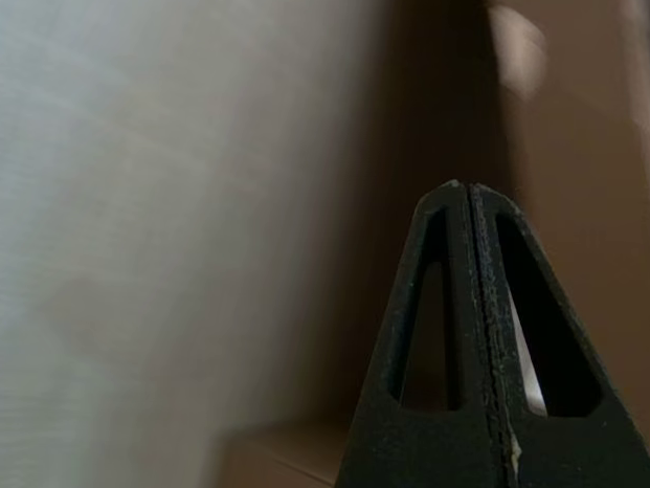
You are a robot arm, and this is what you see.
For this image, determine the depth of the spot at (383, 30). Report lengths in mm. Approximately 258 millimeters.
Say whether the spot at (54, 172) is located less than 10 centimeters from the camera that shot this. no
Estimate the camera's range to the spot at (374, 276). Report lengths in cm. The camera is 30.3 centimeters from the spot at (374, 276).
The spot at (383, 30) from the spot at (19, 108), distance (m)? Roughly 0.144 meters.
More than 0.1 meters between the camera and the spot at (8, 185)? yes
